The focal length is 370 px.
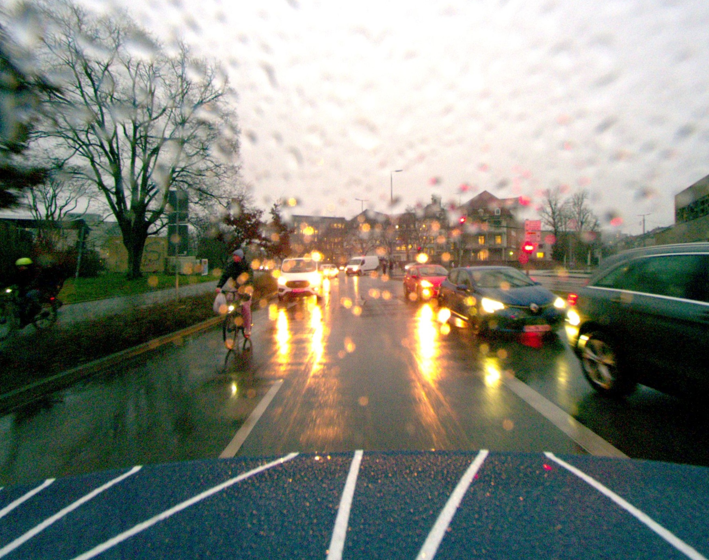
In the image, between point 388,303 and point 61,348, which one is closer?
point 61,348

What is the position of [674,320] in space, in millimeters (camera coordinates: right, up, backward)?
(2815, -354, -3226)

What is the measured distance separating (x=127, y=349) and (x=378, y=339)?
506 cm

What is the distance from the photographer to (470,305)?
7.98 m

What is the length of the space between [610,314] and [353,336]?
5.80m

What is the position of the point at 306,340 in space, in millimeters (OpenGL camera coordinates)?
(-1079, -1366, -8501)

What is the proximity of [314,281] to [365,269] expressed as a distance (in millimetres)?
31559

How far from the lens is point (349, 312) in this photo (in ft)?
42.9

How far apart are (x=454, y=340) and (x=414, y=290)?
8058mm

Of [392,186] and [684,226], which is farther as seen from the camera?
[392,186]

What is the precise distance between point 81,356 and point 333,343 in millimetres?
4550

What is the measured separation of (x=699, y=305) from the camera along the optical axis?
2888 mm

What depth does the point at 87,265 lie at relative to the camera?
111 ft

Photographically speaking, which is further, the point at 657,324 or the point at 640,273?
the point at 640,273

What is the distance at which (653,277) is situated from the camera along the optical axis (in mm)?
3599

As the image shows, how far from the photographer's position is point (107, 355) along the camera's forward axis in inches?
263

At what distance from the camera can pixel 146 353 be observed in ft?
24.1

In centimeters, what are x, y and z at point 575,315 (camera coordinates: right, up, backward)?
(278, -44, -461)

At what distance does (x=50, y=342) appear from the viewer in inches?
265

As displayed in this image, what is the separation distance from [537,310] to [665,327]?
3683 millimetres

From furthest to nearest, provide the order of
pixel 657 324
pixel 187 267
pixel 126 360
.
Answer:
pixel 187 267 > pixel 126 360 > pixel 657 324

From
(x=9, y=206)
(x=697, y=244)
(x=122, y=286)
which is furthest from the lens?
(x=697, y=244)

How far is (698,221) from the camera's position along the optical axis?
94.8ft
